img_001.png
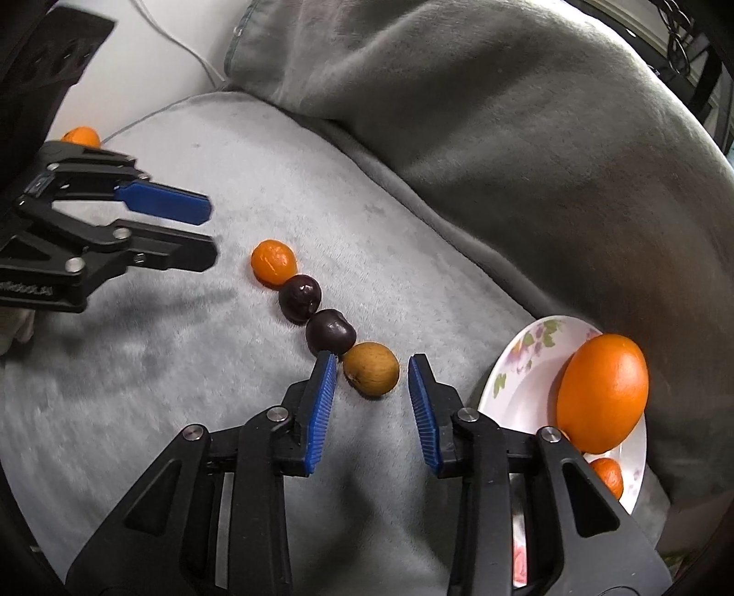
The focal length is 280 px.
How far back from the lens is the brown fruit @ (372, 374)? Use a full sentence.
Along the camera's viewing axis, the brown fruit @ (372, 374) is 12.5 centimeters out.
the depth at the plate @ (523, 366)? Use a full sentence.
The plate @ (523, 366) lies at roughly 14.0 centimeters from the camera.
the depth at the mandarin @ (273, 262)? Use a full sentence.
Along the camera's viewing axis, the mandarin @ (273, 262) is 14.8 centimeters out.
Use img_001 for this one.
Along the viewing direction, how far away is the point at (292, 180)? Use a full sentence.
Seen from the camera, the point at (292, 180) lies at a depth of 20.9 centimeters.
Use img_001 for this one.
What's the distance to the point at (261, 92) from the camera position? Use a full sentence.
The z-distance from the camera to the point at (261, 92) is 27.4 centimeters.
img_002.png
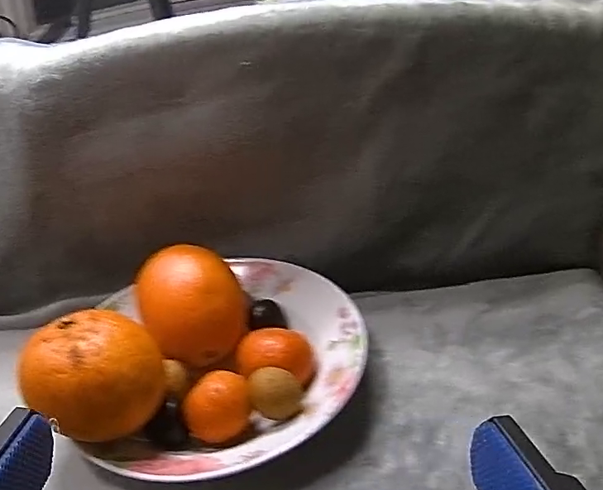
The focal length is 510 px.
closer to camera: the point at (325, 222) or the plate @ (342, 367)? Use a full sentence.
Of the point at (325, 222) and the plate @ (342, 367), nearest the camera position is the plate @ (342, 367).
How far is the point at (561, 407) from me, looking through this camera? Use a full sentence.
The point at (561, 407) has a depth from the camera of 24.4 centimeters.
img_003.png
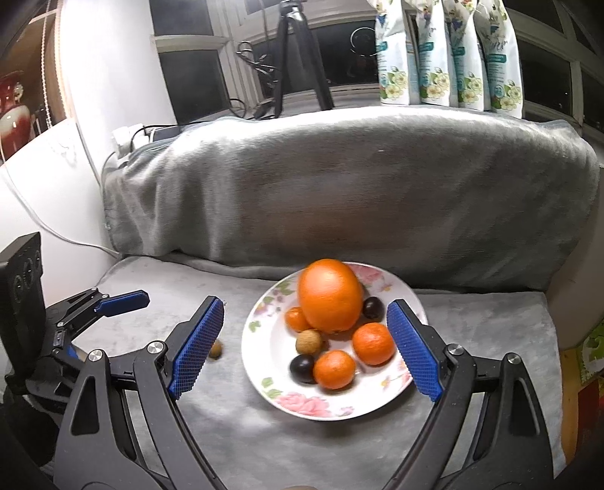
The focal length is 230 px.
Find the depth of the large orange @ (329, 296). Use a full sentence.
The camera is separated from the large orange @ (329, 296) by 20.3 centimeters.
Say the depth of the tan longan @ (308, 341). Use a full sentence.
The depth of the tan longan @ (308, 341) is 20.3 centimeters.
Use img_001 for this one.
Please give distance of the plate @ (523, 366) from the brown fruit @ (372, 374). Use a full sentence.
Measured in 3D, the distance from the plate @ (523, 366) to the brown fruit @ (372, 374) is 8.8 centimeters.
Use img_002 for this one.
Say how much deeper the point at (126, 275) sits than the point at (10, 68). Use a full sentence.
Along the optical axis, the point at (126, 275) is offset behind the point at (10, 68) by 7.3 centimeters.
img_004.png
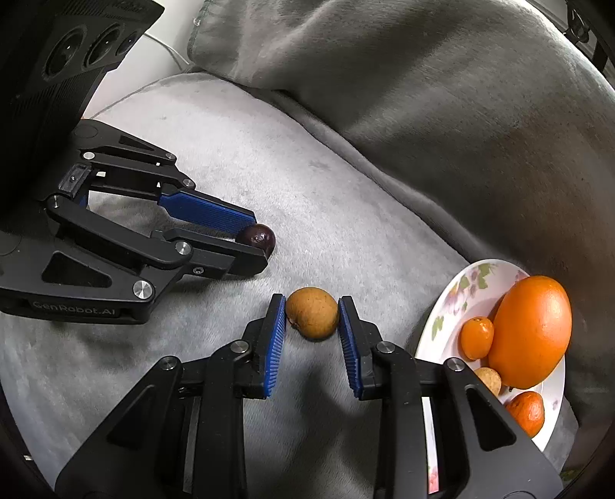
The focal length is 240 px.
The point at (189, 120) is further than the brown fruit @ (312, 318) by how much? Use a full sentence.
Depth-wise, the point at (189, 120) exceeds the brown fruit @ (312, 318) by 10.1 centimeters.
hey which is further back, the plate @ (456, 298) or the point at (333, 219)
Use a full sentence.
Between the plate @ (456, 298) and the point at (333, 219), the object deeper in the scene is the point at (333, 219).
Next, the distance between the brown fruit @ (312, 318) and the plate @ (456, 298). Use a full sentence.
The brown fruit @ (312, 318) and the plate @ (456, 298) sit about 8.4 centimeters from each other.
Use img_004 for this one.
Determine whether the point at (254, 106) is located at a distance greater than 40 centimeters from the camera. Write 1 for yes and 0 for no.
0
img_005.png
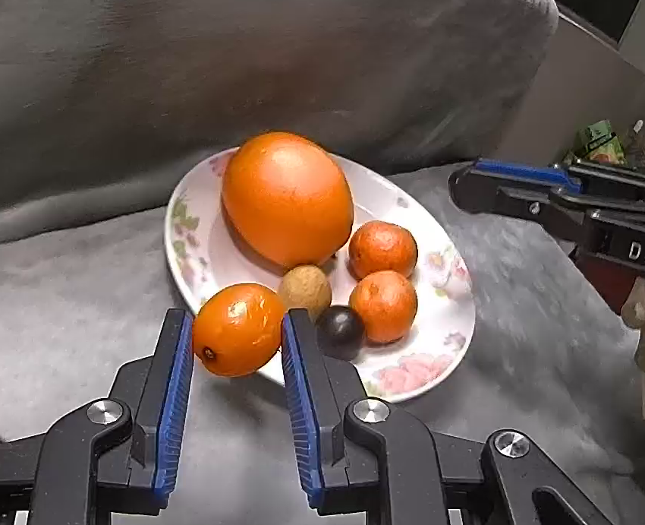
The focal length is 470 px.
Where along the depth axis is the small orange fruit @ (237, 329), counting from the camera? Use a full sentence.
Along the camera's viewing axis, the small orange fruit @ (237, 329) is 12.0 centimeters out.
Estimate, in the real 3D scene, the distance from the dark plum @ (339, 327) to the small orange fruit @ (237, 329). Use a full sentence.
The real-world distance between the dark plum @ (339, 327) and the small orange fruit @ (237, 329) is approximately 10.8 centimeters.
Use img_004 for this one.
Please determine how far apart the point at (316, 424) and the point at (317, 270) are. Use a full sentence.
Measured point to point, the point at (316, 424) and the point at (317, 270) are 8.8 centimeters apart.
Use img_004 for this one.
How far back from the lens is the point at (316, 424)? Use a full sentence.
The distance between the lens and the point at (316, 424) is 9.4 centimeters.
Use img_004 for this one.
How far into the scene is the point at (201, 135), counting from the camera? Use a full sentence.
The distance between the lens and the point at (201, 135) is 19.5 centimeters.
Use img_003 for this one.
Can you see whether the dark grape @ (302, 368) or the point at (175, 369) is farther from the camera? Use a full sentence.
Between the dark grape @ (302, 368) and the point at (175, 369), the more distant from the lens is the dark grape @ (302, 368).
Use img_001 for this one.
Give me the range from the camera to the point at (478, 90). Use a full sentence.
The depth of the point at (478, 90) is 14.2 centimeters.
